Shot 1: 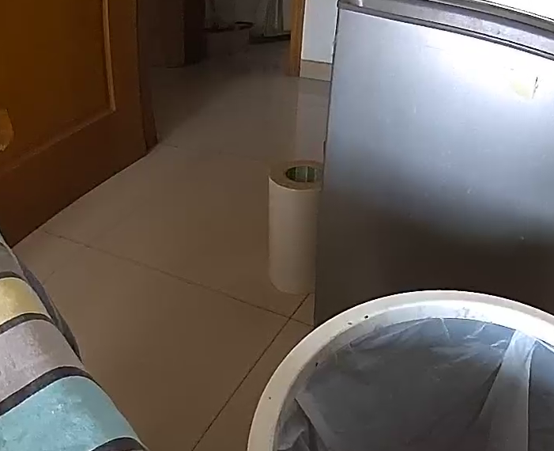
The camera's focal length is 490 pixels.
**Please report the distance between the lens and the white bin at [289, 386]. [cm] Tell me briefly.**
Maybe 23.8 centimetres.

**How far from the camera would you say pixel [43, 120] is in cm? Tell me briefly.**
Pixel [43, 120] sits about 121.6 centimetres away.

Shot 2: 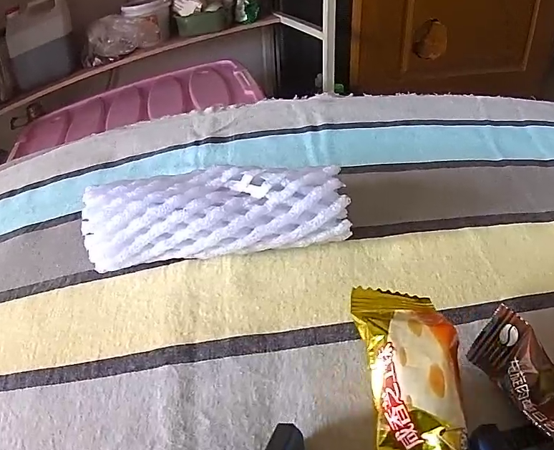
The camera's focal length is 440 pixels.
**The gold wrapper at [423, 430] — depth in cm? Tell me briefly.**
Close to 9.0 centimetres.

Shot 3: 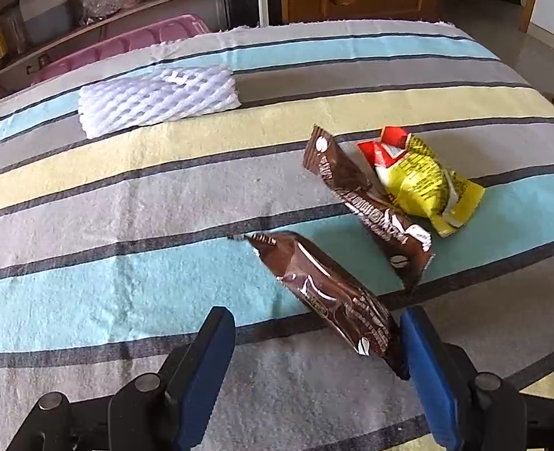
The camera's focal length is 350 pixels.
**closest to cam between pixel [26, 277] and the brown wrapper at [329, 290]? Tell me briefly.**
The brown wrapper at [329, 290] is the nearer one.

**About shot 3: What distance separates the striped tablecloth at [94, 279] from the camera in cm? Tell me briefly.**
It's about 15.0 centimetres away.

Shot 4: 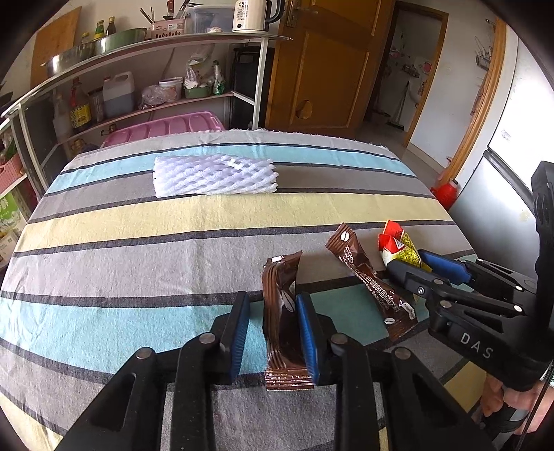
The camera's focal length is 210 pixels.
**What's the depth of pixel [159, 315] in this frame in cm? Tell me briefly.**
The camera is 11.1 centimetres from pixel [159, 315].

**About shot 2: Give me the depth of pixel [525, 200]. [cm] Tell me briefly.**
Pixel [525, 200] sits about 19.8 centimetres away.

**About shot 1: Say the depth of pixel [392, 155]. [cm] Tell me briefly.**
I'd estimate 59.8 centimetres.

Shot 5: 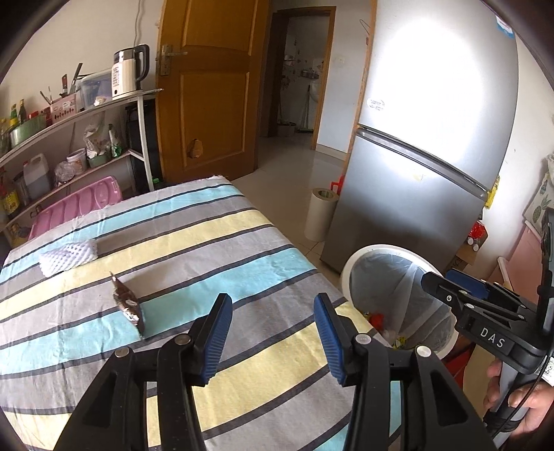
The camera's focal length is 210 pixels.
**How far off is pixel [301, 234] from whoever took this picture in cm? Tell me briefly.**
About 113.2 centimetres.

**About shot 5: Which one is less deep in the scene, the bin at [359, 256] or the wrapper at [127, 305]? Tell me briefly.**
The wrapper sits closer.

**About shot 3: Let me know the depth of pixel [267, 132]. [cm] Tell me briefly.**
About 20.7 centimetres from the camera.

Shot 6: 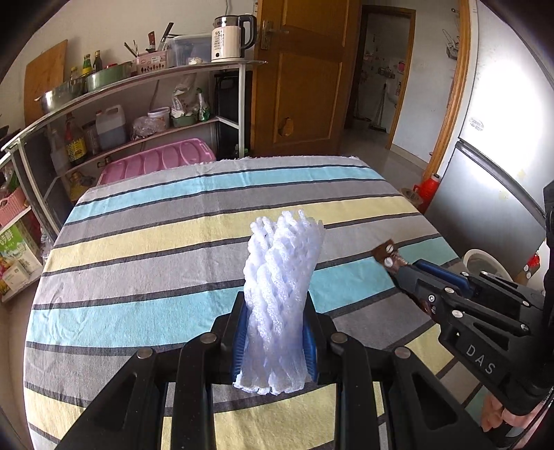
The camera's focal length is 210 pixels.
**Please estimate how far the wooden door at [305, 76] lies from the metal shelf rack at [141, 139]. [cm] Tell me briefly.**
My estimate is 96.7 centimetres.

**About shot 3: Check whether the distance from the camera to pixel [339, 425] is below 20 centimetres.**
Yes.

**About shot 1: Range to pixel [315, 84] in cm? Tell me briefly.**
The depth is 239.0 centimetres.

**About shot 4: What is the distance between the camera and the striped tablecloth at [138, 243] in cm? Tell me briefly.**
About 14.1 centimetres.

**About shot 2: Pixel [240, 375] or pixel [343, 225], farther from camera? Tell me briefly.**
It's pixel [343, 225].

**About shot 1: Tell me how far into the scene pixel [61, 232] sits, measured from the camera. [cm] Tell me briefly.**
Close to 125.5 centimetres.

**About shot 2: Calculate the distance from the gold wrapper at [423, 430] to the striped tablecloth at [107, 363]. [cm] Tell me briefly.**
roughly 11.4 centimetres

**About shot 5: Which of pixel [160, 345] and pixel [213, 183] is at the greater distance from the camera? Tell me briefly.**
Probably pixel [213, 183].

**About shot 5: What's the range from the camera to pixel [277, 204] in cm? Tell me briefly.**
Estimated at 134.1 centimetres.

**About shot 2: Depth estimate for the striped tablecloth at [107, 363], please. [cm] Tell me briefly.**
Depth: 14.9 centimetres.

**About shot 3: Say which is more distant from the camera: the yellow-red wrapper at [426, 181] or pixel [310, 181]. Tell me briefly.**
Probably pixel [310, 181].

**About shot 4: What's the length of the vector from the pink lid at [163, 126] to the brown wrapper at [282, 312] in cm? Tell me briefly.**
Around 93.3 centimetres, point to point.

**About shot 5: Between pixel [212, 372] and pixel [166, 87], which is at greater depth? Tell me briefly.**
Pixel [166, 87] sits farther back.

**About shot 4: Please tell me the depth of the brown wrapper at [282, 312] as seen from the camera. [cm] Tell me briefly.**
10.8 centimetres or so.

